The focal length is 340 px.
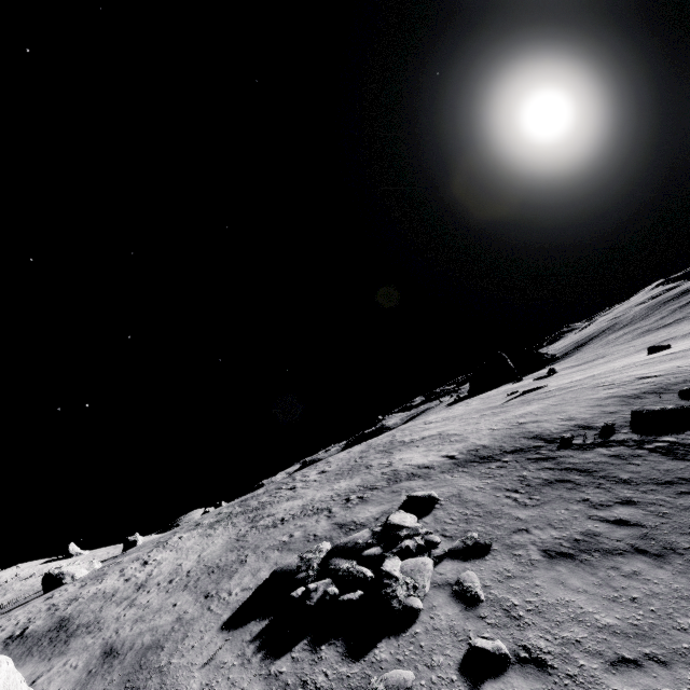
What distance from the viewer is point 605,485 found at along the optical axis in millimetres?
10539

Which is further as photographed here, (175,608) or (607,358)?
(607,358)

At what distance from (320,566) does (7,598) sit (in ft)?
197

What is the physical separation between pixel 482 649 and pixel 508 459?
9.92 metres

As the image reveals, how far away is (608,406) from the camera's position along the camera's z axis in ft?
55.7

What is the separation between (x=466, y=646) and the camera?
21.4ft

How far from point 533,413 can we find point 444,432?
6.40 meters

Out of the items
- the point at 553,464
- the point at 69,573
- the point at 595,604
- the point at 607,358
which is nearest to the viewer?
the point at 595,604

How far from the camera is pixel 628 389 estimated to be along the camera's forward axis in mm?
18328

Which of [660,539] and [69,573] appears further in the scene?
[69,573]

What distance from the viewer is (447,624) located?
23.4ft

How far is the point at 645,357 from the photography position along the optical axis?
107 feet

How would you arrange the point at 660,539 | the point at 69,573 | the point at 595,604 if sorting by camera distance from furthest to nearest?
1. the point at 69,573
2. the point at 660,539
3. the point at 595,604

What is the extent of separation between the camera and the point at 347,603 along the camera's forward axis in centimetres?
838

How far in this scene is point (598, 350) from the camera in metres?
69.3

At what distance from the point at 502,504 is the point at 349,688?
7.20 m

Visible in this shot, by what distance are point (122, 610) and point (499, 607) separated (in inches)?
535

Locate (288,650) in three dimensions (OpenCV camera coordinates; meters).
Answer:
(-1.26, 6.82, 7.70)

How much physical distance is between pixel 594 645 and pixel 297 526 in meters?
11.9

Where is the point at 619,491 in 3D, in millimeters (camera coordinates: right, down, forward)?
(7984, 4251, 10039)

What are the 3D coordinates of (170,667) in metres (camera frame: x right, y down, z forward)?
(-4.12, 7.64, 8.16)

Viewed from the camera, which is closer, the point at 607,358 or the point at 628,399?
the point at 628,399

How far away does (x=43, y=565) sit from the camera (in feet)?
193
